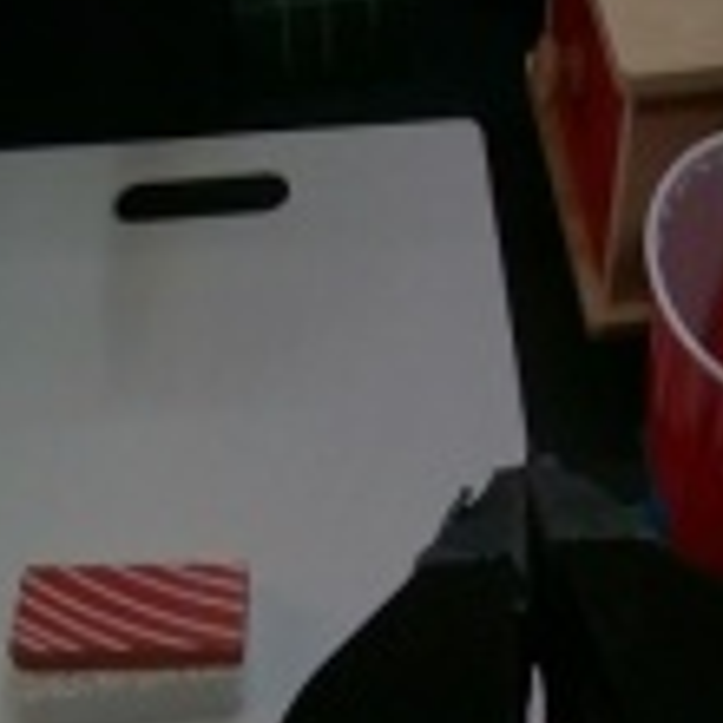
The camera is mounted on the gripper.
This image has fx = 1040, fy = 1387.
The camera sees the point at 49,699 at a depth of 36 cm.
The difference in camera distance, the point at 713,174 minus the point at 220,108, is -18 cm.
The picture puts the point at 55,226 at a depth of 49 cm.
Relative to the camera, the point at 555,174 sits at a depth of 48 cm.
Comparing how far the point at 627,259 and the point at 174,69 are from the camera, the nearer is the point at 627,259.
